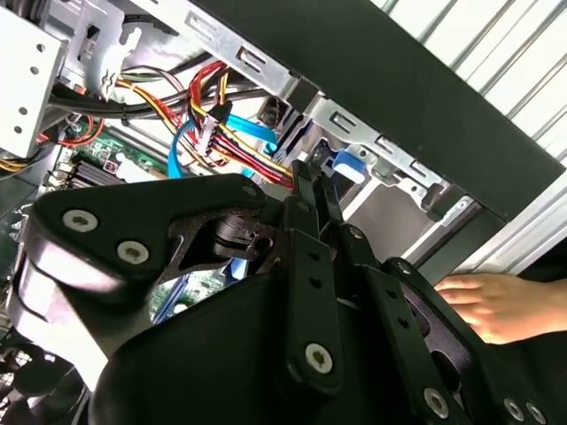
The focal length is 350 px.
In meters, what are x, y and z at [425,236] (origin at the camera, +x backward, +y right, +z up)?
(-0.192, 0.079, -0.014)

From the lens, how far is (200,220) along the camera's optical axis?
0.314 feet

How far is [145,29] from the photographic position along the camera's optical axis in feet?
0.912

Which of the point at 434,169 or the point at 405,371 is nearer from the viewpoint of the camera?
the point at 405,371

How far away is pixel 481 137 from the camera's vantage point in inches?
6.15

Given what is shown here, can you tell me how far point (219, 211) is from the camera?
0.329ft

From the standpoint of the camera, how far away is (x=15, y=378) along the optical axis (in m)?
0.324

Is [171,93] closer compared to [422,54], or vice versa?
[422,54]

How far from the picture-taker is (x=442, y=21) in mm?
288

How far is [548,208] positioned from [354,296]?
1.305 ft

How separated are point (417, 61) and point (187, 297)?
1.189 ft

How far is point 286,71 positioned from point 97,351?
0.391 ft

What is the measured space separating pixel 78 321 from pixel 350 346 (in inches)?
2.26

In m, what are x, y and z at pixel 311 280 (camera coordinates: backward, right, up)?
(-0.085, 0.007, -0.017)

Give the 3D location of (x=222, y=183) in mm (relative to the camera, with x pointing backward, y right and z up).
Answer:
(-110, -19, 9)

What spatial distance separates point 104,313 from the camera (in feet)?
0.225

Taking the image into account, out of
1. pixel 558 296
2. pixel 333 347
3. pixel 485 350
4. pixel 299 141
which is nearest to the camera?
pixel 333 347

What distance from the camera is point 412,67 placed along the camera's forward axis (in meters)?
0.140

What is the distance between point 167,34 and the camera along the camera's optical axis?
0.918 feet

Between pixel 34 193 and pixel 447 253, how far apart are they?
0.367 m

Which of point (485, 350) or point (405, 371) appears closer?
point (405, 371)

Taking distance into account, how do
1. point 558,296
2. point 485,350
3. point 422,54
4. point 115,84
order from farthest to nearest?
1. point 558,296
2. point 115,84
3. point 422,54
4. point 485,350

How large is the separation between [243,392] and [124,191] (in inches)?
2.10
